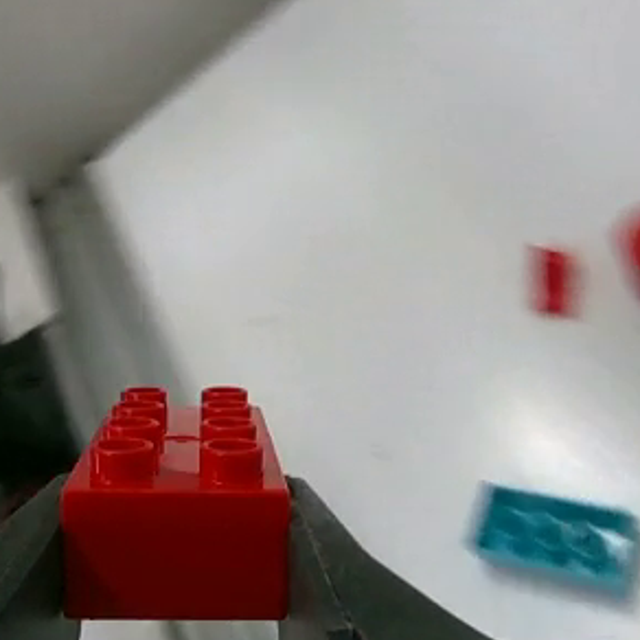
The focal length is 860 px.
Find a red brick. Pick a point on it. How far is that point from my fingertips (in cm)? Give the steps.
Where the fingertips would meet: at (180, 497), depth ≈ 14.9 cm
Red brick: at (176, 503), depth ≈ 12.1 cm
Ahead = object depth - fingertip depth = 12.1 - 14.9 = -2.8 cm
Right of the fingertips ≈ 0.1 cm
Down from the fingertips ≈ -0.3 cm
Distance = sqrt(ahead^2 + right^2 + down^2) = sqrt((-2.8)^2 + 0.1^2 + (-0.3)^2) = 2.8 cm
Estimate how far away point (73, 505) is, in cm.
12.4
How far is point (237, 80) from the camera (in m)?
0.669
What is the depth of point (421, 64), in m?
0.567
